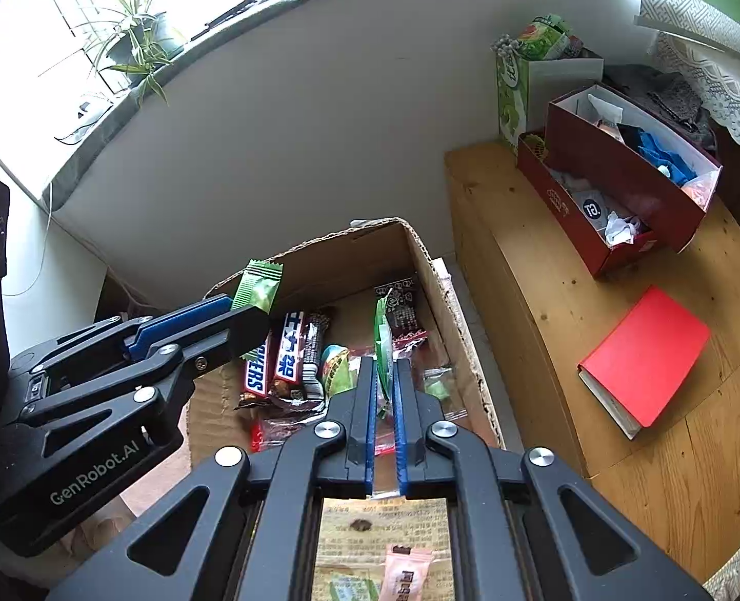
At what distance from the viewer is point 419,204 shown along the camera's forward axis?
78.4 cm

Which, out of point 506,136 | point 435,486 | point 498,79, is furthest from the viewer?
point 506,136

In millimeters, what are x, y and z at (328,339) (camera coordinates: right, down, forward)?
(-30, 29, 232)

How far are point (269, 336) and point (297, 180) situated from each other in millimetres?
516

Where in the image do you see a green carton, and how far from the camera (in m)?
[517, 87], 0.444 m

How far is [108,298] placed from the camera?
73.3 centimetres

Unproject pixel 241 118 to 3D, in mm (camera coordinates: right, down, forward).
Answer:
(-244, -337, 483)

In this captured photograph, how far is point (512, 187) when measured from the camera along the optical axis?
0.56 m

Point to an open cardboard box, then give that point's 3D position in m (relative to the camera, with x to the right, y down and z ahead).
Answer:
(430,271), at (0.033, -0.016, 0.174)

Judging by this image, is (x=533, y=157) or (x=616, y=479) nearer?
(x=616, y=479)

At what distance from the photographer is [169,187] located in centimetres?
56.0

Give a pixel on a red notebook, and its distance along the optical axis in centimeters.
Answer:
[645, 353], 32.1 centimeters

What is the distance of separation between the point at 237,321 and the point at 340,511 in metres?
0.12

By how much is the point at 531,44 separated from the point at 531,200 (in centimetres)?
30.5

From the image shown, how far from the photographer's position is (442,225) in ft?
2.85

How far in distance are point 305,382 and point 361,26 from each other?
0.54 metres

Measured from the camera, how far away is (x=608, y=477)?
0.30m

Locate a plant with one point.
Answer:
(132, 46)

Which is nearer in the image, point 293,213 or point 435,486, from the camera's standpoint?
point 435,486

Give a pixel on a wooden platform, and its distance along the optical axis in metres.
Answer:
[532, 282], 0.466 metres

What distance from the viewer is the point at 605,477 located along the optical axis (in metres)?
0.30

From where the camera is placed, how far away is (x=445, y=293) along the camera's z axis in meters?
0.16
